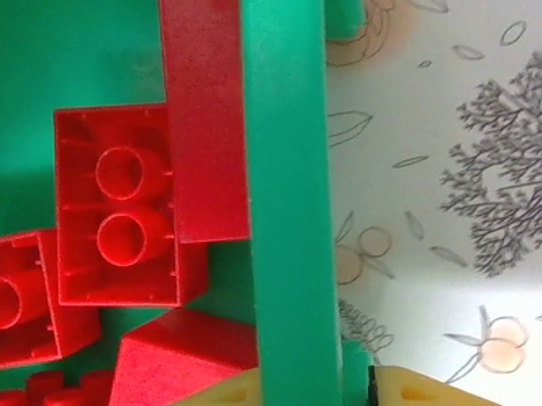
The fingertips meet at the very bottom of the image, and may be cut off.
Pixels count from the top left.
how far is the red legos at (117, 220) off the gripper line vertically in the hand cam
Up 1.2 cm
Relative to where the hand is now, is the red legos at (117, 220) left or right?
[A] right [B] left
B
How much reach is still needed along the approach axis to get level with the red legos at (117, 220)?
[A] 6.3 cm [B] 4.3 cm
B
